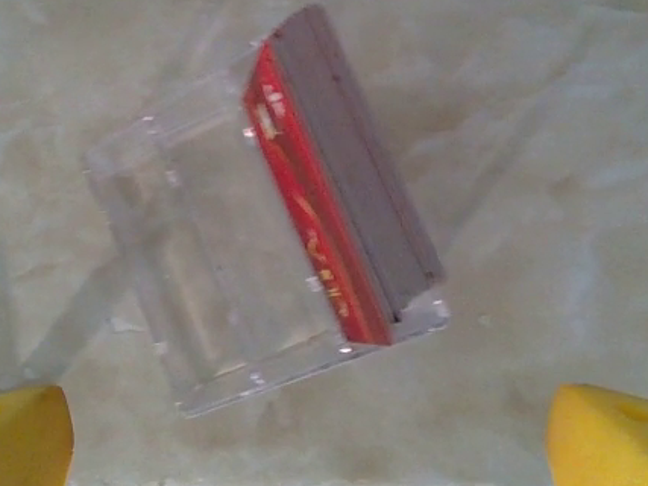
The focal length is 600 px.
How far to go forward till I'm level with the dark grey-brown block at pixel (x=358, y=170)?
Approximately 0.078 meters
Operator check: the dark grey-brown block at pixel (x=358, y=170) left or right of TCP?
Right
